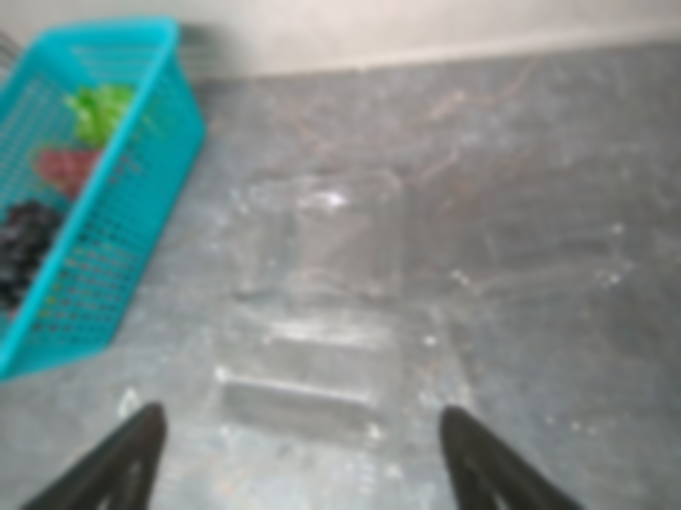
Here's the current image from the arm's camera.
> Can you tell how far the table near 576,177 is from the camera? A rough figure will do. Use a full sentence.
By my estimate, the table near 576,177 is 250 millimeters from the camera.
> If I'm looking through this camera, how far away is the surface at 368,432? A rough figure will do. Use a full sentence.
Relative to the camera, the surface at 368,432 sits at a depth of 218 millimeters.
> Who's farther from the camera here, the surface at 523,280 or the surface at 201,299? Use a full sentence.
Given the surface at 523,280 and the surface at 201,299, the farther one from the lens is the surface at 201,299.
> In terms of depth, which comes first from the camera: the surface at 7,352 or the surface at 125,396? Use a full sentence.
In this photo, of the surface at 7,352 and the surface at 125,396, the one closer to the camera is the surface at 7,352.
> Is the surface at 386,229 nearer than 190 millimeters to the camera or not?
no
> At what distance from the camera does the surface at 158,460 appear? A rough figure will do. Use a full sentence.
The distance between the lens and the surface at 158,460 is 73 millimeters.
